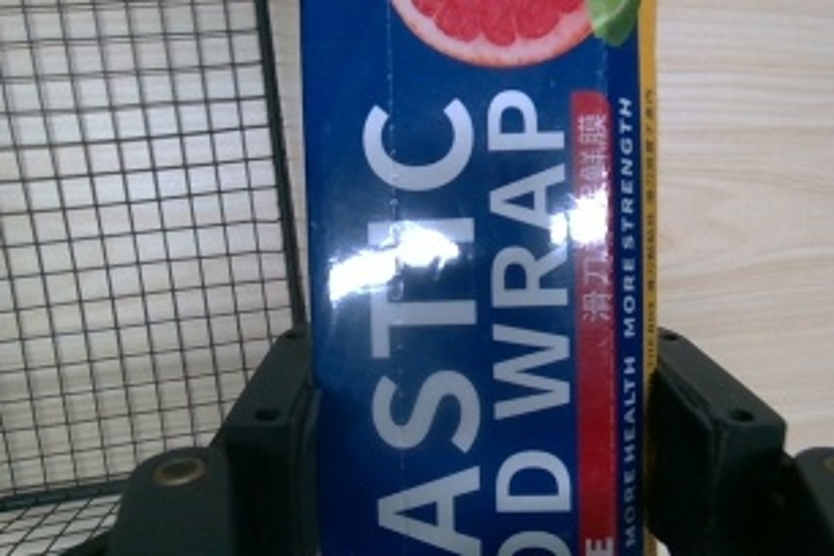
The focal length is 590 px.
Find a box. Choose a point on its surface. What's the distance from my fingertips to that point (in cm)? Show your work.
Where the fingertips would meet: pixel (467, 366), depth: about 11.4 cm
Box: pixel (483, 129), depth: about 7.7 cm
Ahead = object depth - fingertip depth = 7.7 - 11.4 = -3.7 cm
Right of the fingertips: about -0.1 cm
Down from the fingertips: about -3.3 cm
Distance = sqrt(ahead^2 + right^2 + down^2) = sqrt((-3.7)^2 + (-0.1)^2 + (-3.3)^2) = 5.0 cm
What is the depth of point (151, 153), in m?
0.247
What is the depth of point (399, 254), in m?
0.079
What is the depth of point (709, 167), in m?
0.286
